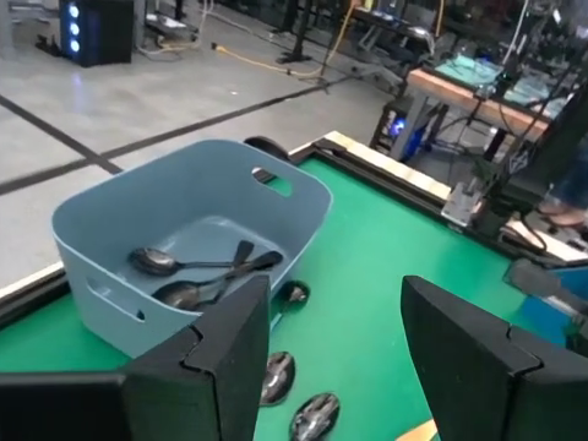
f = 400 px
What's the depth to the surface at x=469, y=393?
7.1 cm
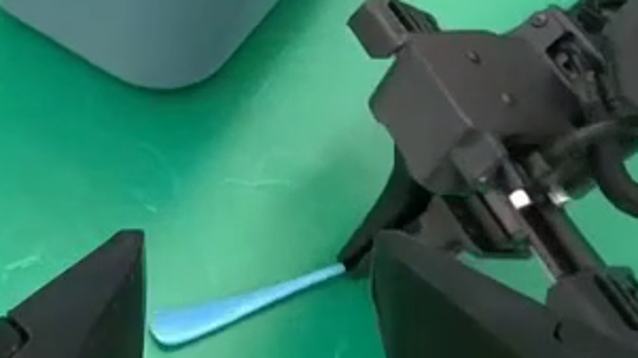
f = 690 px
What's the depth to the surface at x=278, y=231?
34.0 cm
